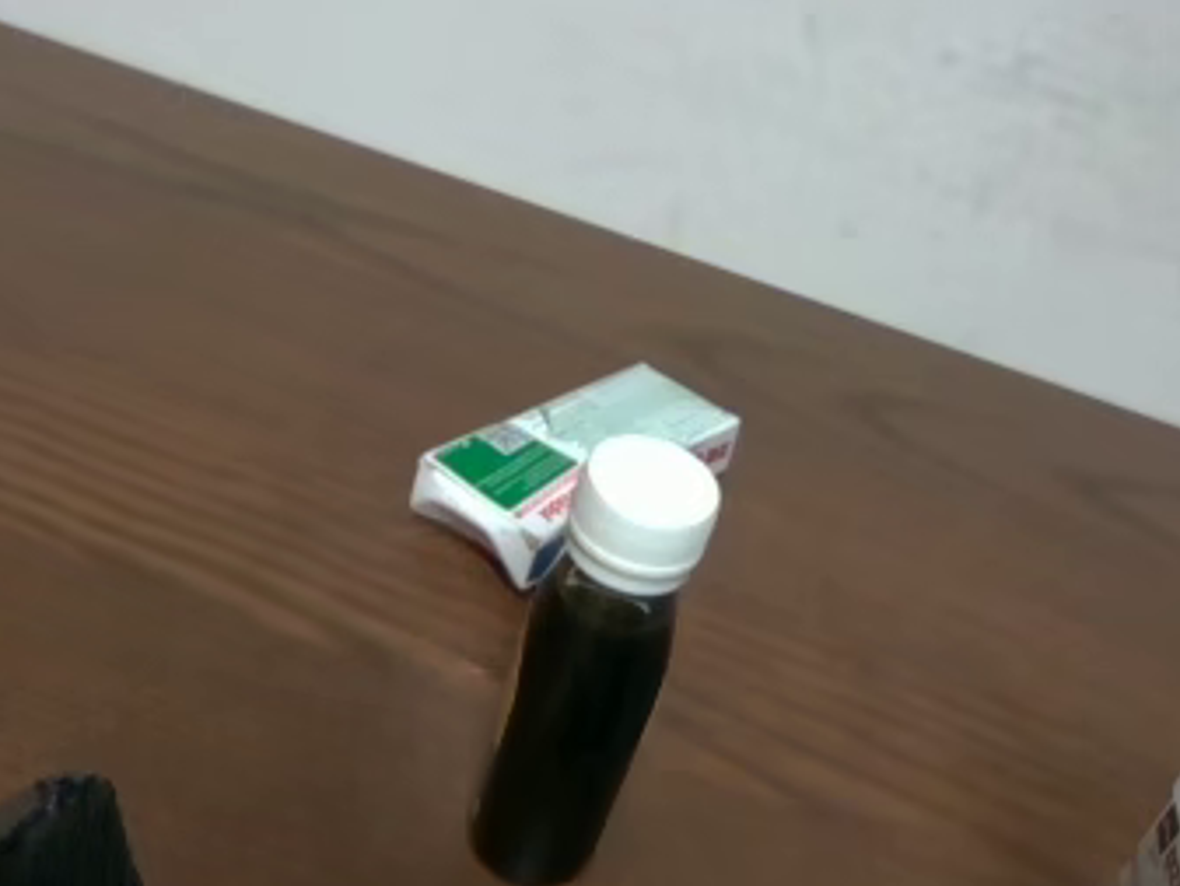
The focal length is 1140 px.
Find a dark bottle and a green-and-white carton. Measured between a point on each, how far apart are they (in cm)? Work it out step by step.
Dark bottle: at (646, 502), depth ≈ 23.1 cm
Green-and-white carton: at (498, 478), depth ≈ 35.9 cm
Difference in the image plane ≈ 4.6 cm
Depth difference = 35.9 - 23.1 = 12.8 cm
Distance = √(difference in the image plane² + depth difference²) = √(4.6² + 12.8²) = 13.6 cm
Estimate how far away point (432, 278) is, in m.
0.52
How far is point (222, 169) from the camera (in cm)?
55.6
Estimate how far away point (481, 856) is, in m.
0.28
